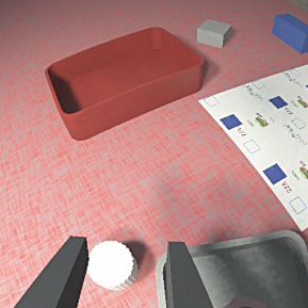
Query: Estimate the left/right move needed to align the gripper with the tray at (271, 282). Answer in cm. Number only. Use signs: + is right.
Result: 12.0
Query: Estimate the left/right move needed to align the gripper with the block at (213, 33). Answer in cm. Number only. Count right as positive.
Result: 11.2
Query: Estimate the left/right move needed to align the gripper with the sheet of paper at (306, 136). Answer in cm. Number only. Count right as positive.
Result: 20.9
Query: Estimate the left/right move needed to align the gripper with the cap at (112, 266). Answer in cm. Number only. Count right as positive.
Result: -2.2
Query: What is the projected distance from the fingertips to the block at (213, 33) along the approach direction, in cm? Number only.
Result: 35.9
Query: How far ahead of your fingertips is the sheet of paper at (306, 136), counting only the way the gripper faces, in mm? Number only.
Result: 196
